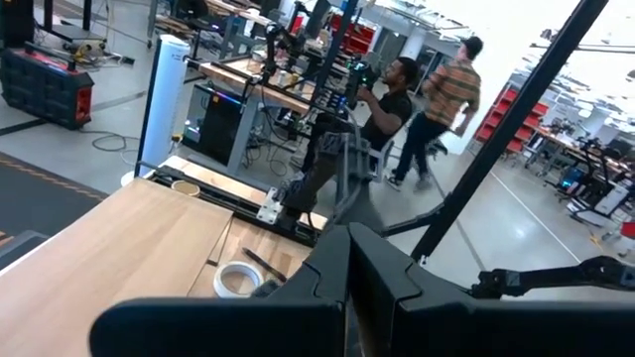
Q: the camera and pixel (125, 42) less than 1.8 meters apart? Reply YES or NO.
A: NO
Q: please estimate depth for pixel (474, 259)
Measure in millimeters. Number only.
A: 2670
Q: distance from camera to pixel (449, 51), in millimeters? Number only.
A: 4479
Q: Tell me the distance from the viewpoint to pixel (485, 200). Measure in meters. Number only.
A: 4.013
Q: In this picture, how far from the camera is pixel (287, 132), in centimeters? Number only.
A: 331.6
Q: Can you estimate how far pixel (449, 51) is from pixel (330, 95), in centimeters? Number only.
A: 280.3
